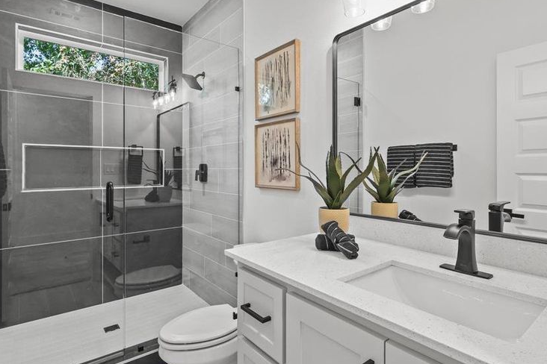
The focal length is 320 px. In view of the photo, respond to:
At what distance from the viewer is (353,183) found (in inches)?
53.2

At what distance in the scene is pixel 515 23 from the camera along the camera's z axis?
3.16 ft

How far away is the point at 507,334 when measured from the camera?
0.79 meters

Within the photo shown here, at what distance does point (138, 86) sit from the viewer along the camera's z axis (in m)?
2.26

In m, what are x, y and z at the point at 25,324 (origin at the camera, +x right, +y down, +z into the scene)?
(-1.60, 0.92, 2.11)

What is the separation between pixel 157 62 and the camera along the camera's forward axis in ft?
7.57

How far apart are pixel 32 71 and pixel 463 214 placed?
2490 millimetres

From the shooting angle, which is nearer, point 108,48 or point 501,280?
point 501,280

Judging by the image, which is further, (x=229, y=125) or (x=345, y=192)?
(x=229, y=125)

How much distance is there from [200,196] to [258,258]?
1.46m

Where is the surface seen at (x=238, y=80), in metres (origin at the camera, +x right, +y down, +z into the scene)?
(-0.26, -0.77, 2.37)

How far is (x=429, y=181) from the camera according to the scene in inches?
48.2

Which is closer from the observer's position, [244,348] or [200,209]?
[244,348]

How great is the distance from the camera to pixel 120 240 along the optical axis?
2276 millimetres

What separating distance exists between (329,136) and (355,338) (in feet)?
3.53

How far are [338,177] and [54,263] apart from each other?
2.06m

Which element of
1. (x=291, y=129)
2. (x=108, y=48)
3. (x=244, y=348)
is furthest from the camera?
(x=108, y=48)

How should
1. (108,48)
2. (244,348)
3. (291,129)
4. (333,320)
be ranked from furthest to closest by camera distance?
1. (108,48)
2. (291,129)
3. (244,348)
4. (333,320)

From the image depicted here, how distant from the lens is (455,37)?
1121 millimetres

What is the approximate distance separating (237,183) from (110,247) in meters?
1.00

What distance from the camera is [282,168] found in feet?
6.38

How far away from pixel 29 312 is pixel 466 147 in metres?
2.67

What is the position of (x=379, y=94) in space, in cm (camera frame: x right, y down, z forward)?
(47, -39, 137)
